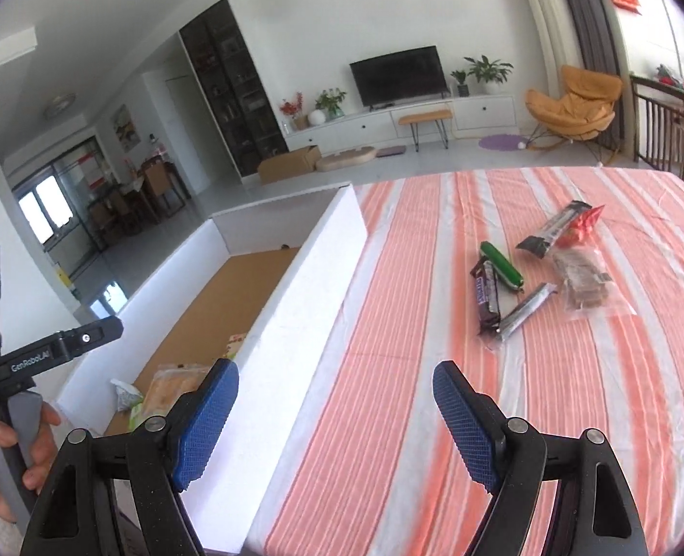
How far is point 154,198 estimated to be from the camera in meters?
3.44

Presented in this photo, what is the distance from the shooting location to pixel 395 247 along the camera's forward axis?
44.9 cm

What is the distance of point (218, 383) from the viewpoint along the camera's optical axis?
94 millimetres

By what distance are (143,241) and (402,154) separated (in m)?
3.32

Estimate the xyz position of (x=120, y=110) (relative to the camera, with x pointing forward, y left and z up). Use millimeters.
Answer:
(3186, 3445, 2668)

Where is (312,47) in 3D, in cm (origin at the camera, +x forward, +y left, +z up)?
(235.6, 27.1, 233.7)

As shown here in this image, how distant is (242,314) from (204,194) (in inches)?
161.67

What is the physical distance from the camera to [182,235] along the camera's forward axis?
280.6 cm

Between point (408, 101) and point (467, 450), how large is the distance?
304.1 centimetres

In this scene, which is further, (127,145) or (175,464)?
(127,145)

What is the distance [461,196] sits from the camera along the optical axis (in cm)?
51.9

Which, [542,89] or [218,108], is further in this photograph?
[218,108]

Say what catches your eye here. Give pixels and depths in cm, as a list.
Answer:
- snacks (503, 266): 31.8 cm

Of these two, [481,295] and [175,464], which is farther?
[481,295]

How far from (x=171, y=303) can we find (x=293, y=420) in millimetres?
325

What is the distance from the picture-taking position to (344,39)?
7.348 feet

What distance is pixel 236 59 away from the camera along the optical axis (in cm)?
246.7

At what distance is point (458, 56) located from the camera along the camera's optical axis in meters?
2.04
